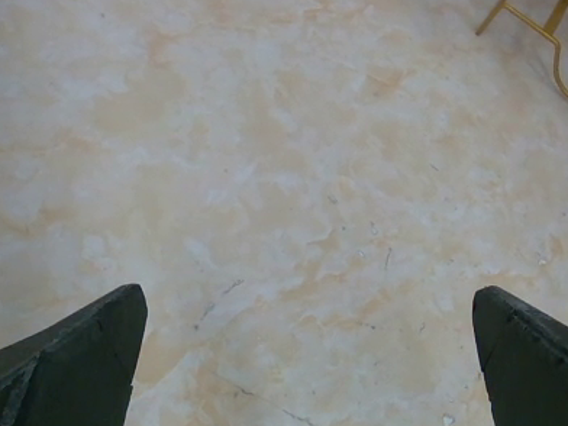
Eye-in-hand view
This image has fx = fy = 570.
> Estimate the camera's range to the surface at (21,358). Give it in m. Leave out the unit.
0.097
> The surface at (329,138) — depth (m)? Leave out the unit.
0.455
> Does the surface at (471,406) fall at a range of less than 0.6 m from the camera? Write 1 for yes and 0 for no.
1
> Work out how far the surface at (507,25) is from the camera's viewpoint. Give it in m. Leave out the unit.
0.604
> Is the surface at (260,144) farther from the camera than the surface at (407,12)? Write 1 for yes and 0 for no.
0
